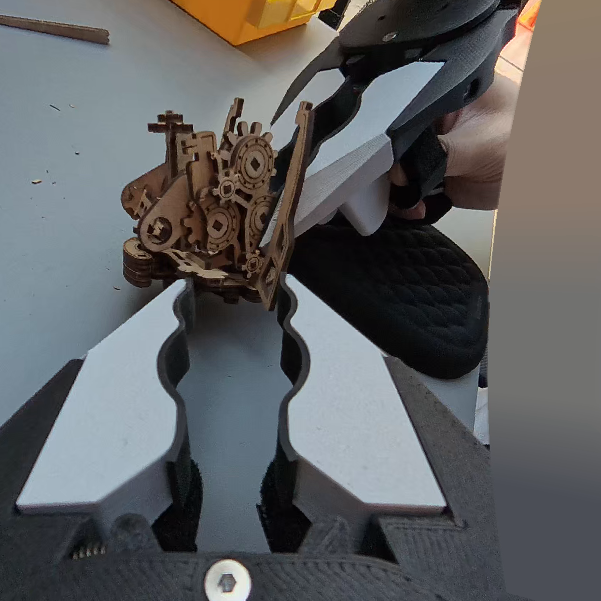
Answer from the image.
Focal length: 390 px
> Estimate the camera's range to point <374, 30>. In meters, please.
~0.199 m
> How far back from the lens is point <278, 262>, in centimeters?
~15.4 cm
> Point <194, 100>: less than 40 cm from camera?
yep
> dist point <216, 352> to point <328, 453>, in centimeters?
~11.9 cm
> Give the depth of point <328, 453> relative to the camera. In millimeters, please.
~72 mm
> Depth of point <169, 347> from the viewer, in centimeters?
~9.4 cm
